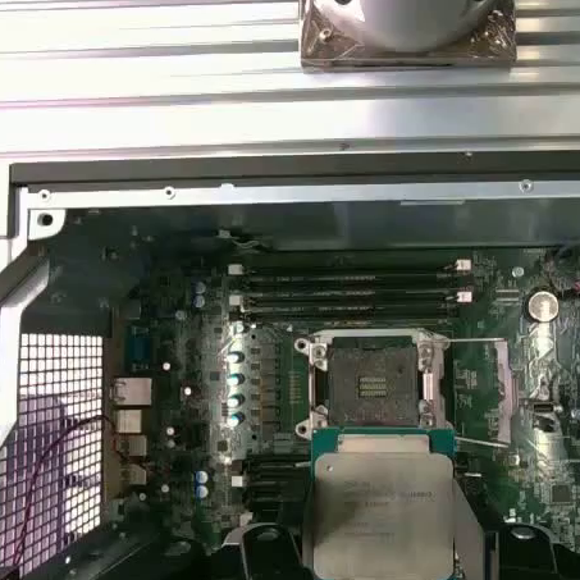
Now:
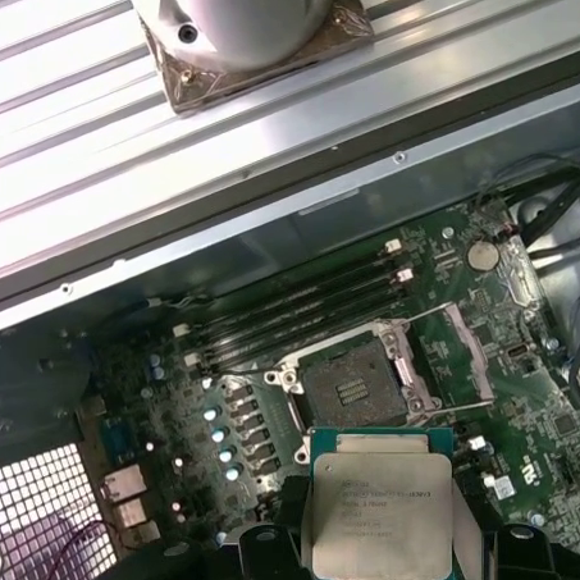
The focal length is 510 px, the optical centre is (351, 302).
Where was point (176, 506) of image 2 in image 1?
[170, 430]
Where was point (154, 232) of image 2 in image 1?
[270, 170]
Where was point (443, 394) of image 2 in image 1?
[456, 422]
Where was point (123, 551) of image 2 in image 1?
[111, 453]
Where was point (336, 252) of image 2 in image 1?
[405, 251]
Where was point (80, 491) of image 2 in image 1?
[92, 382]
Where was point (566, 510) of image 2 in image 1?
hidden
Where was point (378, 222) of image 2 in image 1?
[456, 237]
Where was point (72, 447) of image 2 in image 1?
[99, 340]
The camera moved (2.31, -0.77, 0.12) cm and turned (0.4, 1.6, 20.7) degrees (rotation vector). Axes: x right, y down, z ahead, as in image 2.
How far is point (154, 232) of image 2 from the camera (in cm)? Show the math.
Match in image 1: (270, 170)
Lens distortion: small
Without the rotation = (270, 170) rotated by (-0.4, -1.6, -20.7) degrees = (215, 213)
Parallax in x = 215 - 154 = 61 px
Pixels from centre = 215 - 351 = -136 px
Depth = (focal length · move right - pixels from centre · move ahead) / parallax = (510 · 2.31 - (-136) · 0.12) / 61 = (1178.1 - (-16.32)) / 61 = 1194.42 / 61 = 19.6 cm
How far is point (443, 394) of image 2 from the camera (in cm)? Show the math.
Match in image 1: (456, 422)
Lens distortion: small
Without the rotation = (456, 422) rotated by (-0.4, -1.6, -20.7) degrees = (478, 383)
Parallax in x = 478 - 443 = 35 px
Pixels from centre = 478 - 351 = 127 px
Depth = (focal length · move right - pixels from centre · move ahead) / parallax = (510 · 2.31 - 127 · 0.12) / 35 = (1178.1 - 15.24) / 35 = 1162.86 / 35 = 33.2 cm
